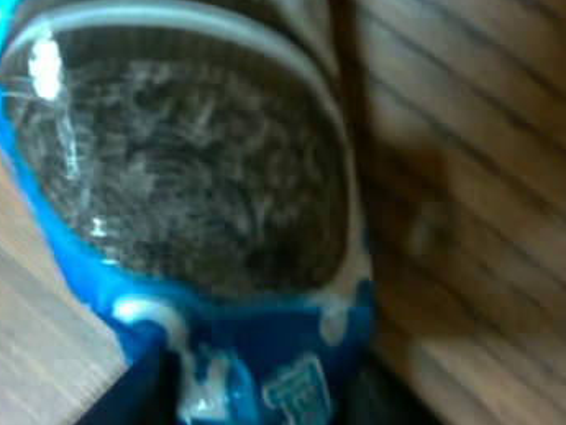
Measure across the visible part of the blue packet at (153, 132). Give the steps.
Real span ≈ 4.9 cm
Opposite edges: (31, 206), (328, 28)
Apparent span = √((328 - 31)² + (206 - 28)²) = 346 px
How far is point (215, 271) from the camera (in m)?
0.07
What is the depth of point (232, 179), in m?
0.07
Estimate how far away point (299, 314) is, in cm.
7.6
